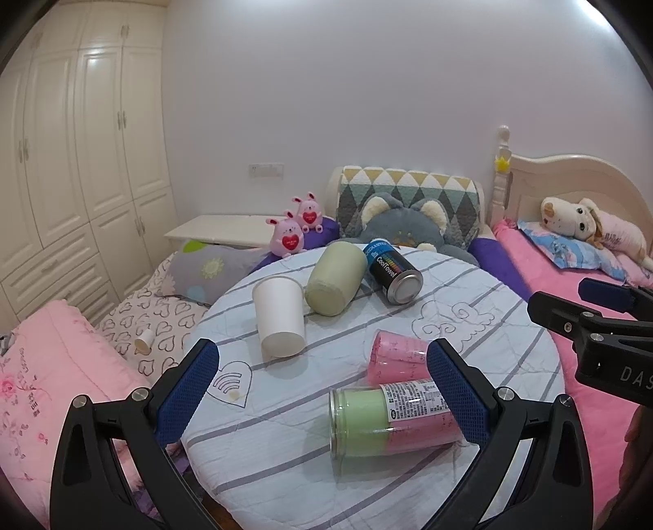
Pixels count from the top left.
**Tell me if the white paper cup @ 277,297 is wider than 1 inch. Return a boolean.**
True

**Tell me if the black can is wider than 1 inch. Return a boolean.**
True

**Okay, the pink cup @ 398,357 versus the white paper cup @ 277,297: which one's closer to the camera? Answer in a sentence.**
It looks like the pink cup is nearer.

**Which one is less deep in the scene, the light striped cloth or the black can? Answer in a sentence.**
The light striped cloth is closer to the camera.

